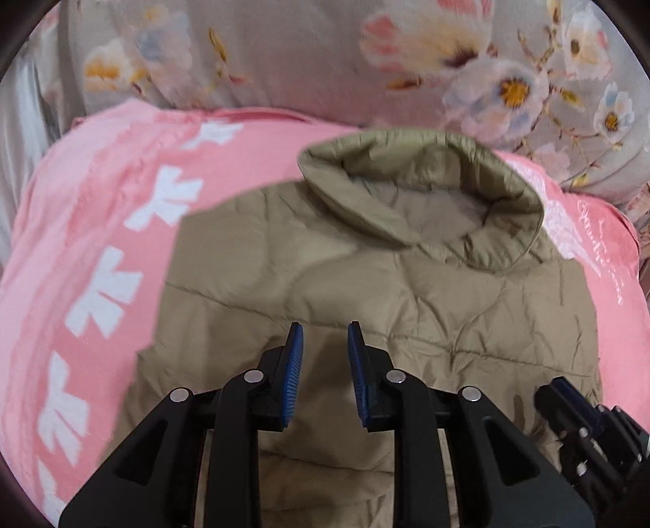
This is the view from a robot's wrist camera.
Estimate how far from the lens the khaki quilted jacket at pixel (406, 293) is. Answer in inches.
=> The camera is 6.2 inches from the khaki quilted jacket at pixel (406, 293).
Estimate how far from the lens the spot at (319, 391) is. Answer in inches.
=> The camera is 5.0 inches from the spot at (319, 391).
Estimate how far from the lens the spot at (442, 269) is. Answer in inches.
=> The camera is 6.7 inches from the spot at (442, 269).
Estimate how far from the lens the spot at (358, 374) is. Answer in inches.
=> The camera is 3.2 inches from the spot at (358, 374).
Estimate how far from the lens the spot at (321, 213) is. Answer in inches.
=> The camera is 9.3 inches from the spot at (321, 213).
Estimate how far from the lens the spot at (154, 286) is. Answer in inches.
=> The camera is 8.1 inches from the spot at (154, 286).
